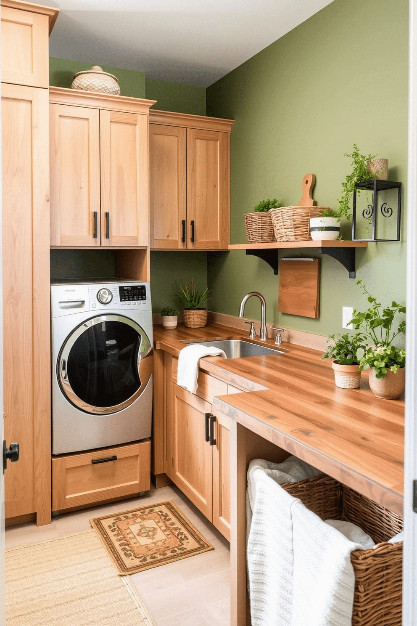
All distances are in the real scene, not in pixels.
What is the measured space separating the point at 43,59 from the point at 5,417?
5.91 feet

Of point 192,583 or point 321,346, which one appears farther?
point 321,346

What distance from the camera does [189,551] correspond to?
2391 mm

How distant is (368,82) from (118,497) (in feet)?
8.17

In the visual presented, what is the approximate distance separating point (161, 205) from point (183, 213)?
16 centimetres

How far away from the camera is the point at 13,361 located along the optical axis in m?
2.53

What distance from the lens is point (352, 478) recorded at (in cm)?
120

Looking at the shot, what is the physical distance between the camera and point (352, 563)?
1.19m

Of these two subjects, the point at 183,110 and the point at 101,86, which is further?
the point at 183,110

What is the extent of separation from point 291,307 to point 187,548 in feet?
4.43

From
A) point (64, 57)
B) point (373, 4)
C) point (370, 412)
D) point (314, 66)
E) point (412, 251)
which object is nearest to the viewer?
point (412, 251)

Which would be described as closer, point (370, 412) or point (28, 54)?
point (370, 412)

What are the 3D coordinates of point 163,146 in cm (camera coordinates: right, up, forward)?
(-29, 108, 323)

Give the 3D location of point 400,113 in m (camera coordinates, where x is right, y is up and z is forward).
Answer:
(0.79, 0.82, 2.06)

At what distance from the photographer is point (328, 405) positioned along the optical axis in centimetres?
170

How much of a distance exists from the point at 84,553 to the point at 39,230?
5.23 ft

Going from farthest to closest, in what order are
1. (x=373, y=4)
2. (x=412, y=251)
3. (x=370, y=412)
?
(x=373, y=4) > (x=370, y=412) > (x=412, y=251)

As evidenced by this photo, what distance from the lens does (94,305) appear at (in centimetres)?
270

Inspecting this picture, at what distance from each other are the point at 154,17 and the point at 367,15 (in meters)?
1.09

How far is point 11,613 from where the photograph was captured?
198 centimetres

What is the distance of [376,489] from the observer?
3.70 feet

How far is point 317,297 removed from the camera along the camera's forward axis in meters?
2.60

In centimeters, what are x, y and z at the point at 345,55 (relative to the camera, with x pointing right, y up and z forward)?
(65, 121, 236)
